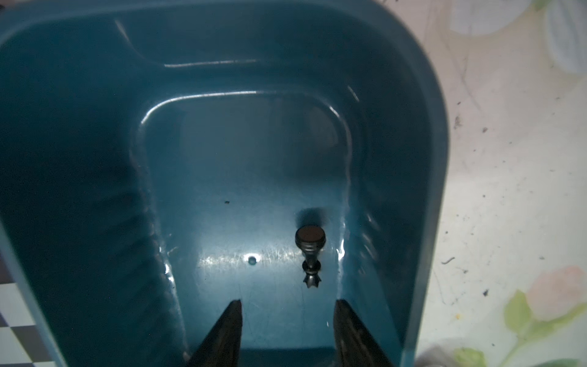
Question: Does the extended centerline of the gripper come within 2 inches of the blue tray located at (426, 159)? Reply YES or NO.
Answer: NO.

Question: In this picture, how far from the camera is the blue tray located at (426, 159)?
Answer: Roughly 2.6 inches from the viewpoint.

